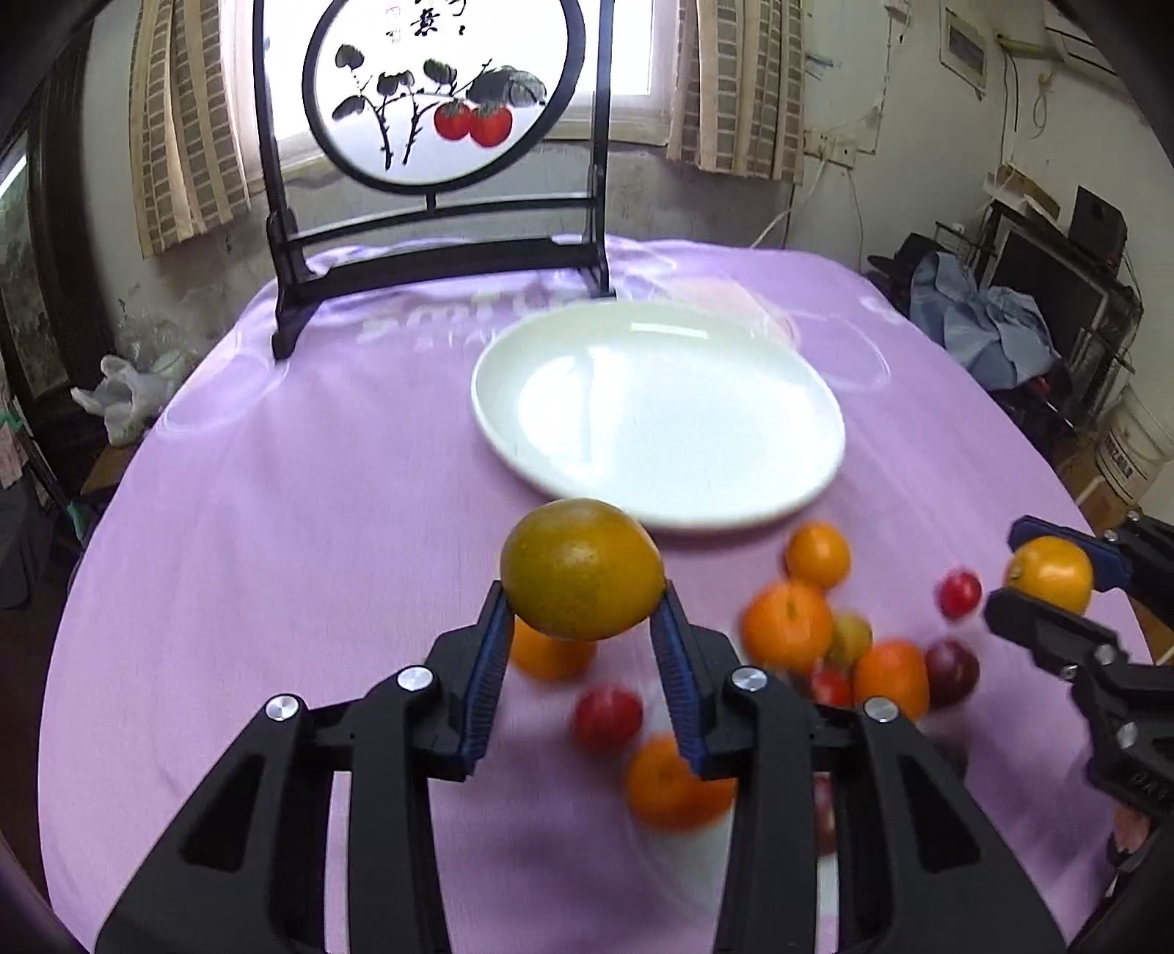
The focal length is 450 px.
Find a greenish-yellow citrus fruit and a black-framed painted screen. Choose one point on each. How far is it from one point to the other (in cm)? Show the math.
Greenish-yellow citrus fruit: pixel (582, 566), depth ≈ 9.8 cm
Black-framed painted screen: pixel (434, 147), depth ≈ 33.0 cm
Offset across the image ≈ 36.9 cm
Depth offset = 33.0 − 9.8 = 23.2 cm
Straight-line distance = √(offset across the image² + depth offset²) = √(36.9² + 23.2²) = 43.6 cm
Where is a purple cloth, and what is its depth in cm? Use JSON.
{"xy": [294, 529], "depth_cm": 23.1}
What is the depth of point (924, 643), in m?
0.191
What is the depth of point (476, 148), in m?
0.327
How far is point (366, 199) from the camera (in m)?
0.818
